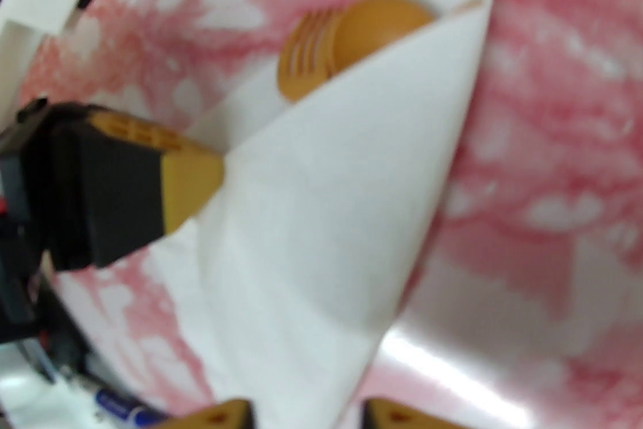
In this wrist-cam shot, is the utensils at (348, 38) on the left or the right side of the fingers?
right
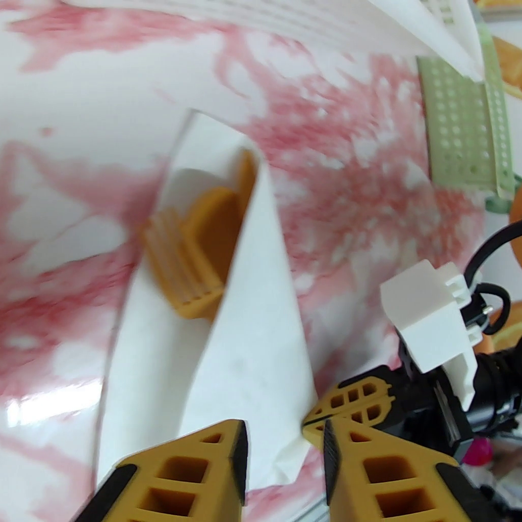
In this wrist-cam shot, is the fork at (180, 269) on the left or the right side of the fingers?
left
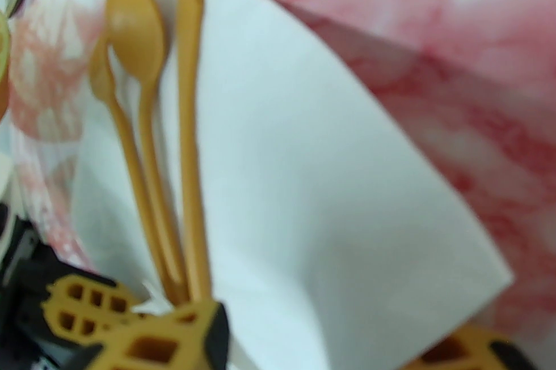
In this wrist-cam shot, is the spoon at (134, 25) on the left or the right side of the fingers?
left
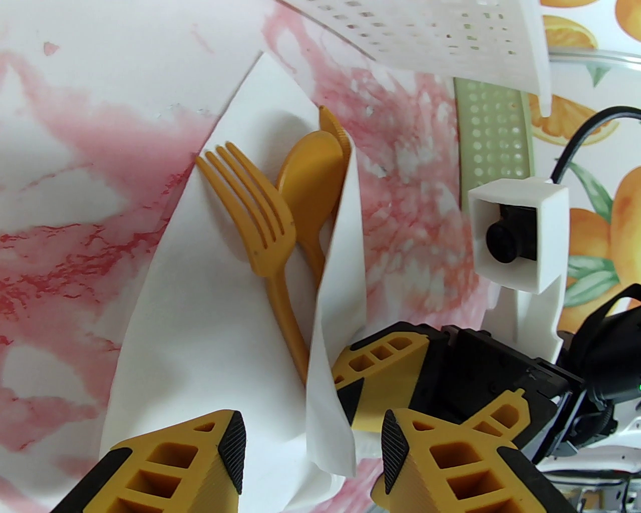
In this wrist-cam shot, is the napkin at (200, 350) on the left or the right side of the fingers?
left
